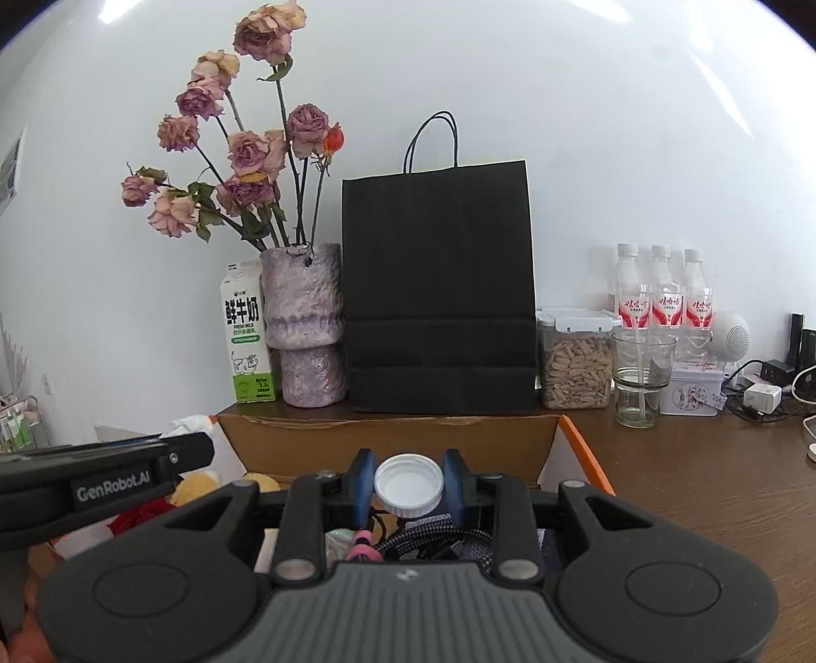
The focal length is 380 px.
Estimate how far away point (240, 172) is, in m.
0.385
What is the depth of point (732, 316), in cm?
43.7
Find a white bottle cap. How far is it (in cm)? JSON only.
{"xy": [409, 482], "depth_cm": 12.1}
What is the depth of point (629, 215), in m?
0.482
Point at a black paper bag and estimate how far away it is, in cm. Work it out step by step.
Location: (437, 249)
Opposite edges: (344, 294), (533, 286)
Span in pixels = sqrt((533 - 344)^2 + (294 - 286)^2) = 189 px
True span ≈ 24.7 cm
Depth = focal length * true span / span in pixels = 380 * 24.7 / 189 = 49.7 cm
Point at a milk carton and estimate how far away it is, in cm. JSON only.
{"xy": [242, 298], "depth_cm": 55.6}
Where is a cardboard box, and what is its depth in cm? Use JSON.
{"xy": [279, 440], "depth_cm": 33.9}
